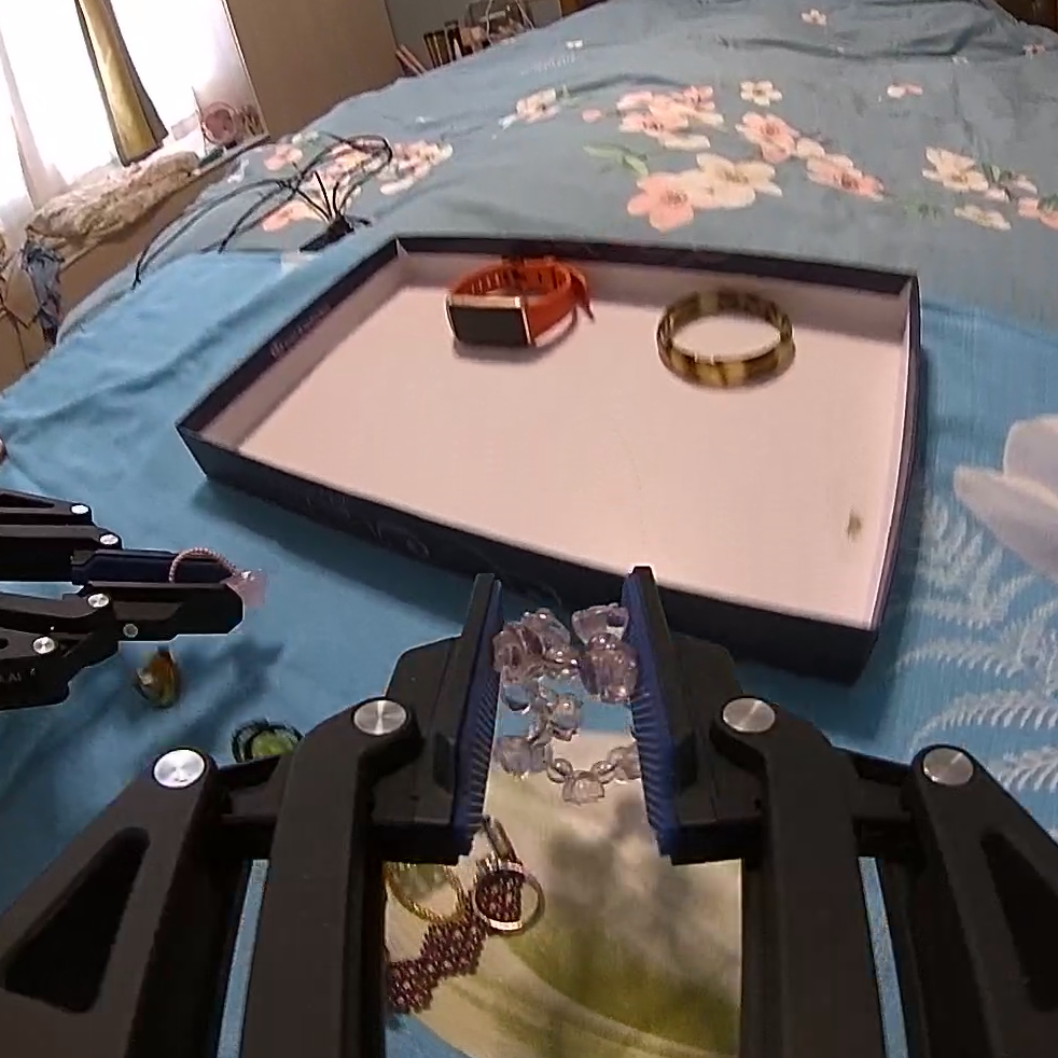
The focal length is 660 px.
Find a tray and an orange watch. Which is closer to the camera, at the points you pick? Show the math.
Tray: pixel (564, 465), depth ≈ 25.6 cm
Orange watch: pixel (503, 305), depth ≈ 30.8 cm
Comparison: 25.6 < 30.8
Answer: tray
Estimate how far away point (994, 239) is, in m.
0.48
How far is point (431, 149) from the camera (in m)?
0.98
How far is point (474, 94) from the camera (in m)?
1.11
